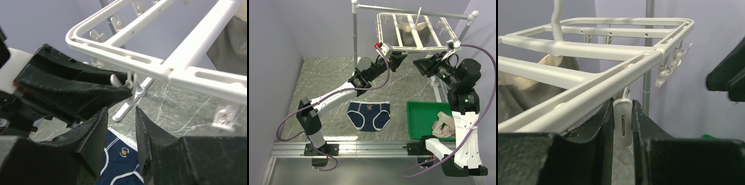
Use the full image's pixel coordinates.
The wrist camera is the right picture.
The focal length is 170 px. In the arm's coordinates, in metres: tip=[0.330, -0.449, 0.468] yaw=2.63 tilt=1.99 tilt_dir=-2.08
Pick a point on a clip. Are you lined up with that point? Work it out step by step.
Clip: at (622, 123)
Going straight down, the gripper lands at: (624, 103)
Offset right in the picture ≈ -0.001 m
Offset up in the picture ≈ -0.022 m
Picture right, in the arm's axes = (cos(yaw), sin(yaw)) = (cos(2.63), sin(2.63)) = (-0.872, 0.490)
Picture up, in the arm's axes = (-sin(yaw), cos(yaw)) = (-0.490, -0.872)
Move = offset right * picture right + offset up * picture up = -0.001 * (-0.872, 0.490) + (-0.022) * (-0.490, -0.872) = (0.012, 0.019) m
Target = tip + move = (0.330, -0.449) + (0.012, 0.019) = (0.342, -0.430) m
Distance to move = sqrt(0.012^2 + 0.019^2) = 0.022 m
Lined up (within 0.02 m)? 0.022 >= 0.02, so no
